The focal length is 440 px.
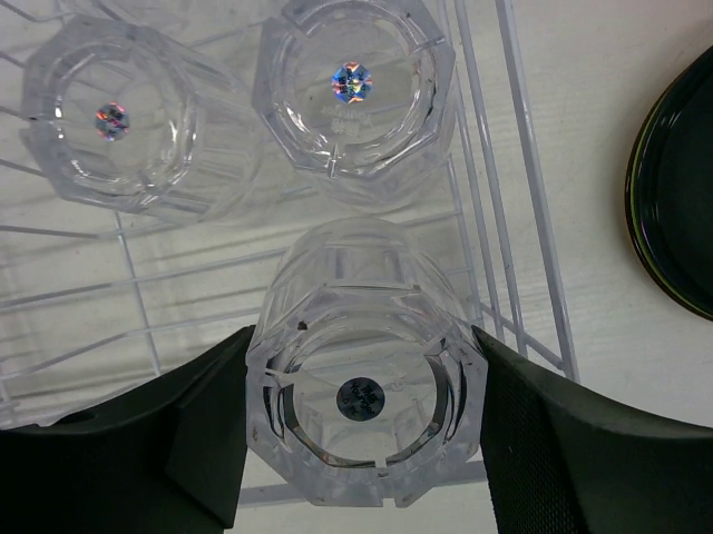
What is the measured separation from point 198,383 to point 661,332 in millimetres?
252

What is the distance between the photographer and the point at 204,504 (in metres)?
0.096

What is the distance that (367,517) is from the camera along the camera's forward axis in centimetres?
28.6

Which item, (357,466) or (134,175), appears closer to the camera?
(357,466)

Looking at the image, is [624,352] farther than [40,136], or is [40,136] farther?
[624,352]

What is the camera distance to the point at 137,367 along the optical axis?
0.289 m

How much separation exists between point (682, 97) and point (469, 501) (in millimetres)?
251

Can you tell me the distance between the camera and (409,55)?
0.137 m

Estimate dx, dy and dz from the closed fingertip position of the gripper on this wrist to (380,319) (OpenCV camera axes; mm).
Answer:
(5, -6, -35)

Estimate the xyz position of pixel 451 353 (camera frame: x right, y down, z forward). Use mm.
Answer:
(23, 21, 118)

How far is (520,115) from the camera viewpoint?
23.5 centimetres

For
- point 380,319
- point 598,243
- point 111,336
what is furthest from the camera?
point 111,336

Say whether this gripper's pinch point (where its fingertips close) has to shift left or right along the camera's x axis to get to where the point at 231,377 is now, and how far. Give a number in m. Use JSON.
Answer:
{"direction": "left", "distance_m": 0.034}

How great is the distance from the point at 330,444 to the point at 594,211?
197 millimetres

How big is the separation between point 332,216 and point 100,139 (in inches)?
5.05

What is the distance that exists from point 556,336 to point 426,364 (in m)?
0.163

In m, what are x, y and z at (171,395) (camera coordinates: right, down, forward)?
(-0.039, 0.024, 0.087)

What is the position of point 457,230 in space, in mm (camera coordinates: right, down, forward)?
(52, -24, 249)

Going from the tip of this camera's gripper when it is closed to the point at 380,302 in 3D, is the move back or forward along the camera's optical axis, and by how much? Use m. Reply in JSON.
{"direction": "back", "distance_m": 0.037}

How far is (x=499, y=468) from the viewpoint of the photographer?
0.110 meters

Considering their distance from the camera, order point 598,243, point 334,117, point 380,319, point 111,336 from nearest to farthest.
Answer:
point 380,319, point 334,117, point 598,243, point 111,336

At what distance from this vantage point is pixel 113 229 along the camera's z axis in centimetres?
27.5

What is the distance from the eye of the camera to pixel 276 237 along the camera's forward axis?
0.262 meters

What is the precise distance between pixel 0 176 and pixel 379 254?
28.2 centimetres

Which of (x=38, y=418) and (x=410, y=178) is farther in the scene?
(x=38, y=418)

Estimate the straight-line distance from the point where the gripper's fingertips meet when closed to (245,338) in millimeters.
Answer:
39

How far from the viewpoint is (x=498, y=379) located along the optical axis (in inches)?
4.33
